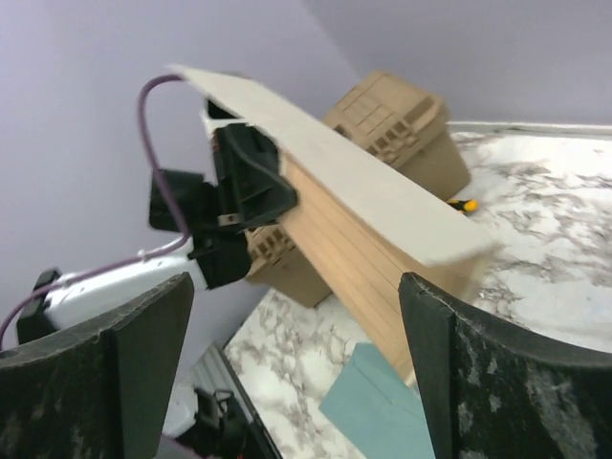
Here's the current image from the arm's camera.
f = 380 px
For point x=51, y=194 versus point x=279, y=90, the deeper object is point x=279, y=90.
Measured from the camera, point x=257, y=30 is 31.6 inches away.
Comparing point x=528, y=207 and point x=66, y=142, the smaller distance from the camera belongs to point x=528, y=207.
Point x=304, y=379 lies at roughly 27.1 inches from the camera.
